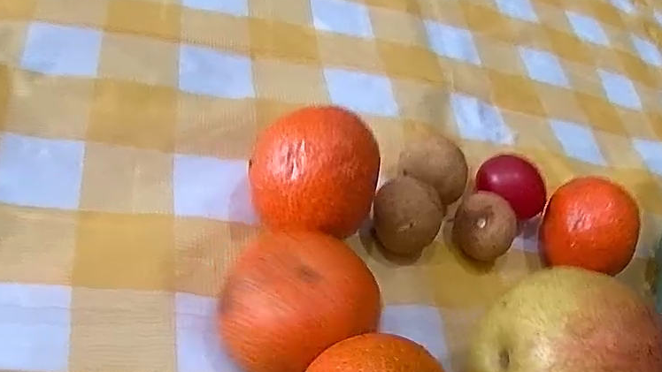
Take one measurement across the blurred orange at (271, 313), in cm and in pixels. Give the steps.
True span ~ 4.5 cm
Edges: (223, 347), (356, 255)
Span in the image = sqrt((356 - 223)**2 + (347 - 255)**2) = 162 px
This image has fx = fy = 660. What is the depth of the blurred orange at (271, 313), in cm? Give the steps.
Distance = focal length * true span / span in the image = 660 * 4.5 / 162 = 18.3 cm
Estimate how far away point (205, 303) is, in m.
0.199
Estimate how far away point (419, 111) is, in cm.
28.6
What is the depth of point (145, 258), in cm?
19.8
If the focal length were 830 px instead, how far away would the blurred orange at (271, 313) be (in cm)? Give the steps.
Distance = focal length * true span / span in the image = 830 * 4.5 / 162 = 23.1 cm
